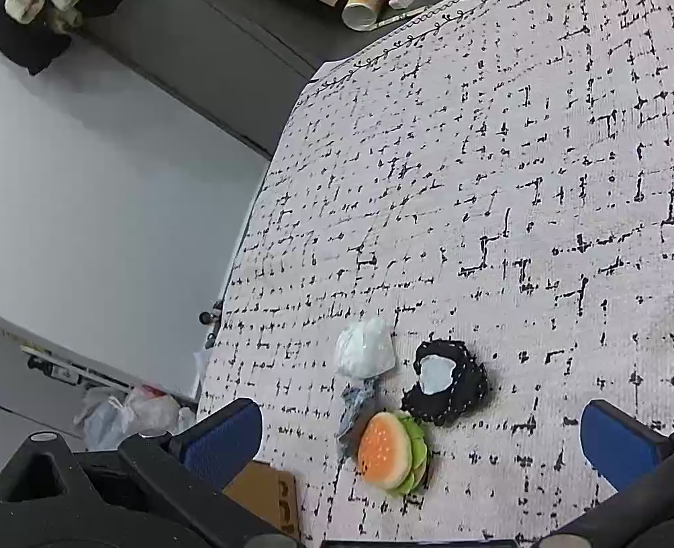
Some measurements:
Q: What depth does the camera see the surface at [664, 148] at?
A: 243 millimetres.
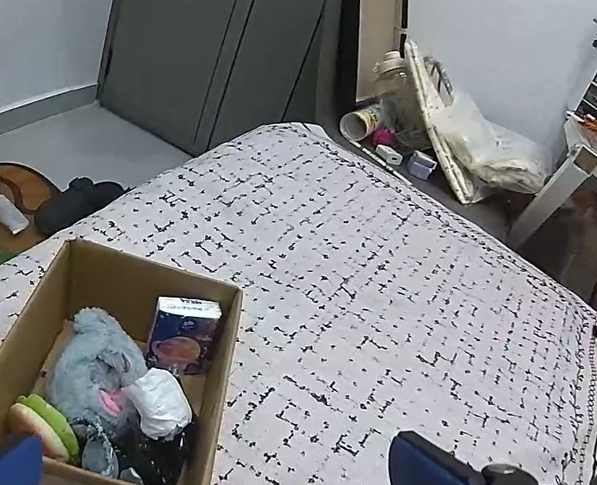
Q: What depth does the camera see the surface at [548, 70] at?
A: 1131 millimetres.
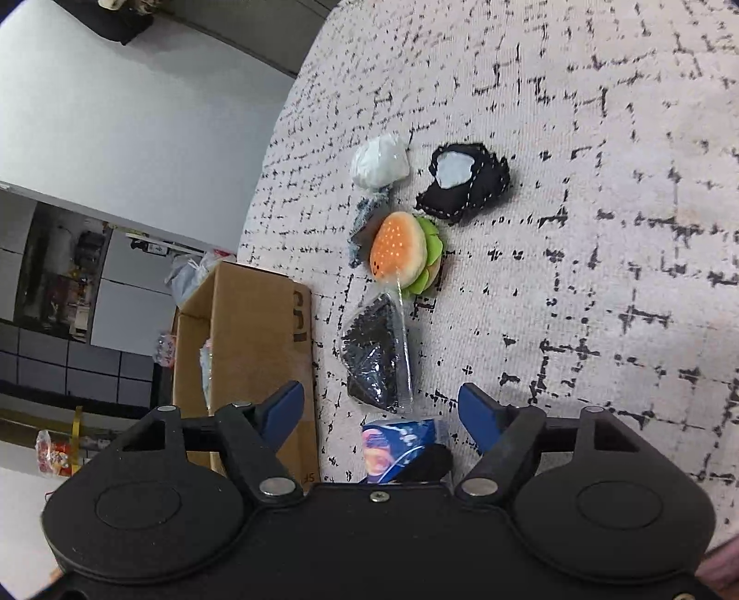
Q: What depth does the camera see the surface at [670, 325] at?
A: 107 millimetres.
